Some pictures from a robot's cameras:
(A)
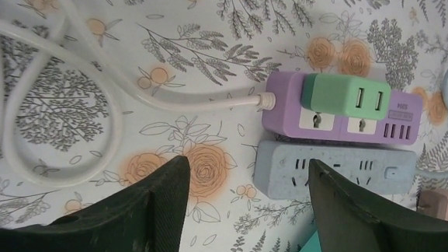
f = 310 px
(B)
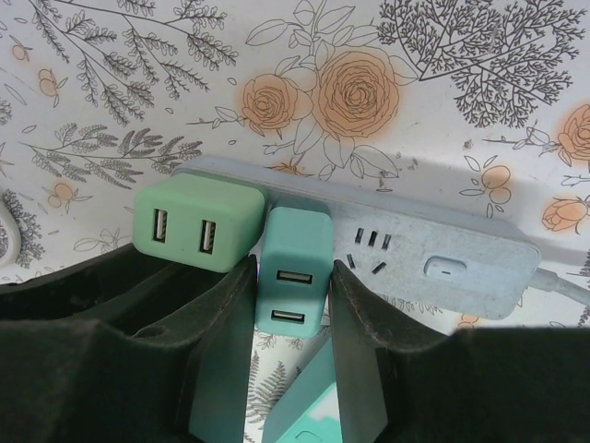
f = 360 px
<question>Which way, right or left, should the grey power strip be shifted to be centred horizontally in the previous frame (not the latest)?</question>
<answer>Left</answer>
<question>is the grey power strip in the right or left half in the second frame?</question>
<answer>Right</answer>
